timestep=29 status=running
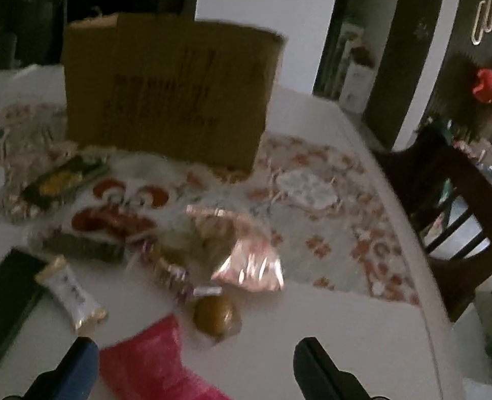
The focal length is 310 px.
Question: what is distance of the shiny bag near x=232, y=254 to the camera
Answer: 0.201 m.

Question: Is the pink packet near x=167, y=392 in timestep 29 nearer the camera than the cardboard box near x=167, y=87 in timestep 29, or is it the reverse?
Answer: The pink packet.

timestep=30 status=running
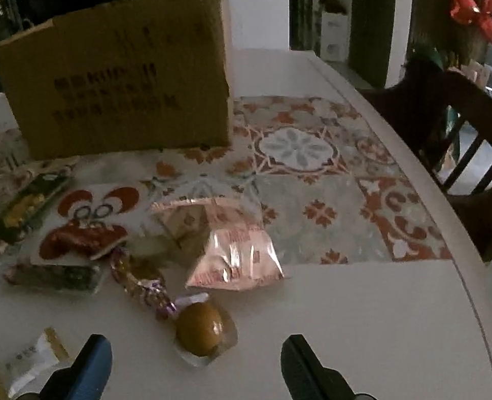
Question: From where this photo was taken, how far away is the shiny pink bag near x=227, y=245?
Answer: 0.169 m.

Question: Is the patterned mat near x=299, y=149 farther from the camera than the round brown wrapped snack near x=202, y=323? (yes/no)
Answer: Yes.

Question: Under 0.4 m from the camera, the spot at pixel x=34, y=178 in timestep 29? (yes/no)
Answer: Yes.

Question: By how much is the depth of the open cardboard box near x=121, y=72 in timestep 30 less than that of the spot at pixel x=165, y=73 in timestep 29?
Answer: 0.042 m.

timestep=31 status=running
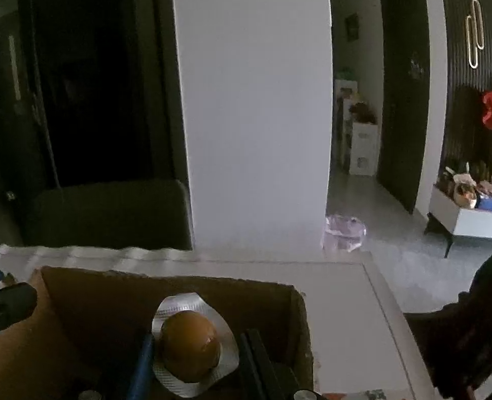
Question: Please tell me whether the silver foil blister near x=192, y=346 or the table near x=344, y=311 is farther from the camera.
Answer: The table.

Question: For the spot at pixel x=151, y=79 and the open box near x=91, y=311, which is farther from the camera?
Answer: The spot at pixel x=151, y=79.

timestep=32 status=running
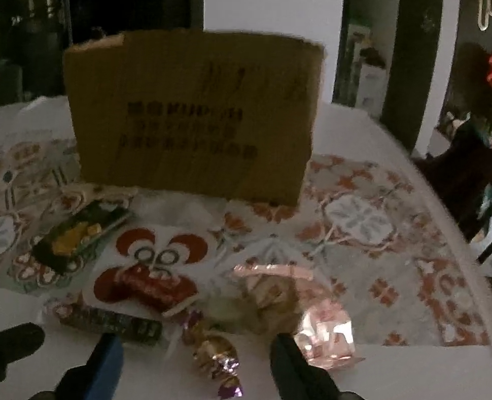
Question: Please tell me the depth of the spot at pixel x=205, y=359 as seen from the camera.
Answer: 0.152 m.

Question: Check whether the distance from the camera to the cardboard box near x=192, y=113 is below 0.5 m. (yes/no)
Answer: Yes.

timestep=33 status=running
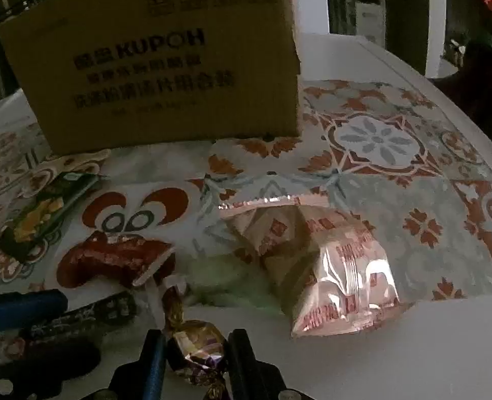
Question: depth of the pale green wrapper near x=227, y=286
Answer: 0.137 m.

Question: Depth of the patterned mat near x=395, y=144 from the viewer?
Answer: 0.235 m.

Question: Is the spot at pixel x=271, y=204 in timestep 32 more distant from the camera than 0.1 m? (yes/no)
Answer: Yes.

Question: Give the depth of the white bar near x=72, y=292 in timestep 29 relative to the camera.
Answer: 0.173 m.

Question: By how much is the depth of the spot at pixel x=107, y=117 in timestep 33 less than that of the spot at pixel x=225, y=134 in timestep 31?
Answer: 1.002 m.

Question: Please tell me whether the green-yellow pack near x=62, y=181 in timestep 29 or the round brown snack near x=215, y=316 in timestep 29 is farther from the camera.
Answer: The green-yellow pack.

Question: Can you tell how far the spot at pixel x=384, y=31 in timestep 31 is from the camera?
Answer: 2.680 m.

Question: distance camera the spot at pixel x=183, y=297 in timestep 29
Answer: 0.196 m.

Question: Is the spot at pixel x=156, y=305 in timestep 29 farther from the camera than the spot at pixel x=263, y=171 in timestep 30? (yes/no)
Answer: No.

